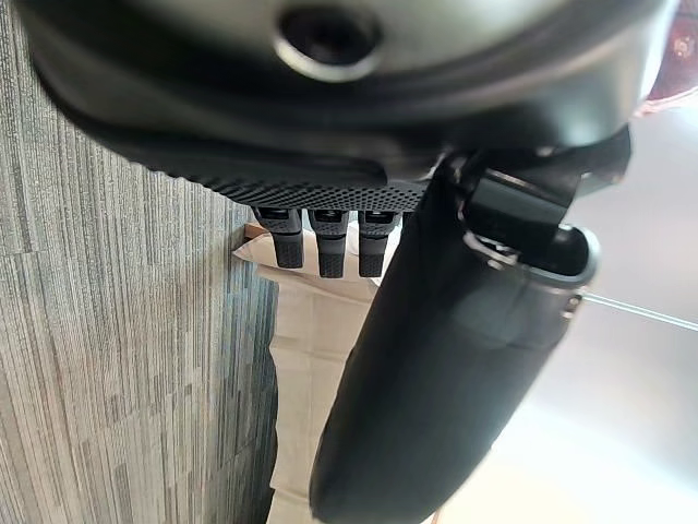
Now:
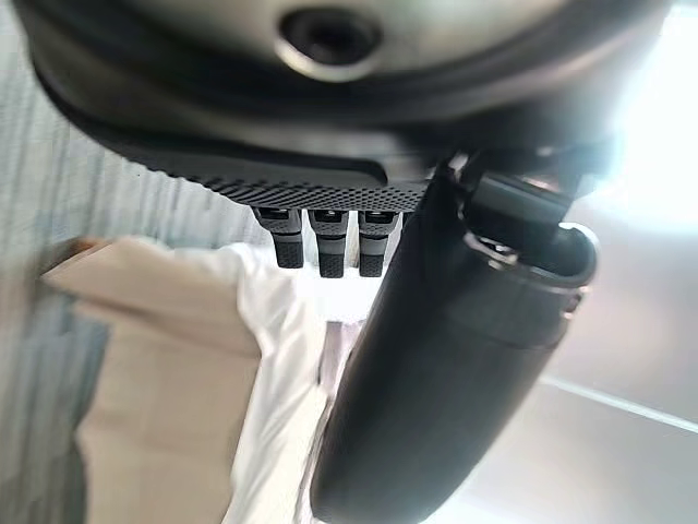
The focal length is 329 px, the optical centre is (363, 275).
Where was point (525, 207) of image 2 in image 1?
on the gripper
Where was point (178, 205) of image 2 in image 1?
hidden
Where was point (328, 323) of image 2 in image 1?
hidden
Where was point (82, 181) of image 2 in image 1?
hidden
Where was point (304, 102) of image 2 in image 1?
on the gripper
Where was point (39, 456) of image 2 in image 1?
[240, 365]
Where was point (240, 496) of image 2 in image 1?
hidden
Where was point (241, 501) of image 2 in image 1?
hidden
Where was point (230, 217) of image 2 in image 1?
hidden
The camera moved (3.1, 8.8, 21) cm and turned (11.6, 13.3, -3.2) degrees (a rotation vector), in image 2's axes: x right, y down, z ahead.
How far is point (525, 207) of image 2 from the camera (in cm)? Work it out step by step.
Match in image 1: it moves with the camera, so can't triangulate
Depth: about 6.6 cm
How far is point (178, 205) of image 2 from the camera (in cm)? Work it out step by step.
Match in image 1: hidden, so can't triangulate
Depth: about 89.2 cm
